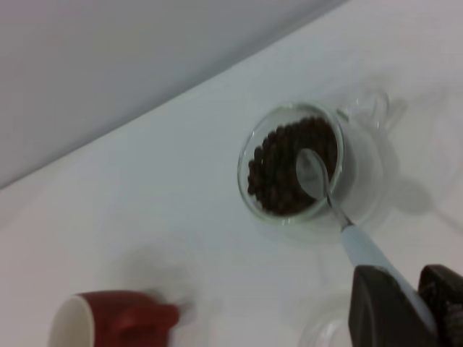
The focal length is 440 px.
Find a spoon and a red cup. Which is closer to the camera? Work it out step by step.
Spoon: at (309, 178), depth ≈ 29.3 cm
Red cup: at (114, 318), depth ≈ 39.2 cm
Comparison: 29.3 < 39.2
Closer to the camera: spoon
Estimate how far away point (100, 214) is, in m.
0.58
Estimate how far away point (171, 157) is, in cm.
51.7
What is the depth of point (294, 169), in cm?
30.3
